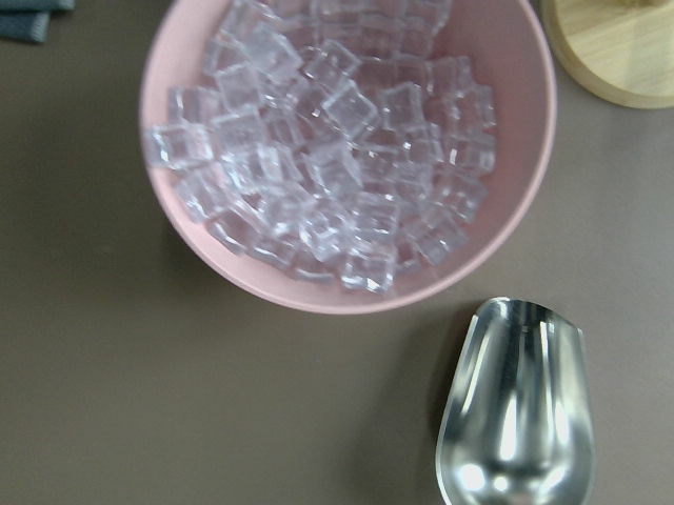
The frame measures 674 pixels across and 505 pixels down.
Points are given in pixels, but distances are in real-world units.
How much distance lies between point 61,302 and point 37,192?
7.9 cm

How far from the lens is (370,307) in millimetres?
253

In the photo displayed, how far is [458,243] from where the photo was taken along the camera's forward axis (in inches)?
11.16

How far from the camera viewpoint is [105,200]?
340 mm

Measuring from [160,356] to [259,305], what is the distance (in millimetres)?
78

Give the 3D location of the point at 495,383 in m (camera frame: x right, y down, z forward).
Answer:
(0.104, 0.088, 0.321)

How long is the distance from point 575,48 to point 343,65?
159 mm

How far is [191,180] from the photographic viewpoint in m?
0.275

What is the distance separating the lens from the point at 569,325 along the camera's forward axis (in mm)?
323

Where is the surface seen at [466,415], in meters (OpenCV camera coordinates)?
(0.085, 0.109, 0.324)

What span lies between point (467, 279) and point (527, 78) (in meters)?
0.135

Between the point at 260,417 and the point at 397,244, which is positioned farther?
the point at 260,417

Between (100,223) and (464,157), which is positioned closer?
(464,157)

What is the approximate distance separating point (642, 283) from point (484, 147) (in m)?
0.155

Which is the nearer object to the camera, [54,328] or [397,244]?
[397,244]

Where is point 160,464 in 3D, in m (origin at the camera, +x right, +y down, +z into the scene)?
(-0.125, 0.151, 0.343)

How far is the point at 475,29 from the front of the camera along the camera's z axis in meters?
0.286

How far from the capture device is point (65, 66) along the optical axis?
0.337 m

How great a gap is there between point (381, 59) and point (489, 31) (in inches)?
2.74

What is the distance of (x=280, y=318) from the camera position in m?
0.340

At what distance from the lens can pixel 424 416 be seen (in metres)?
0.340
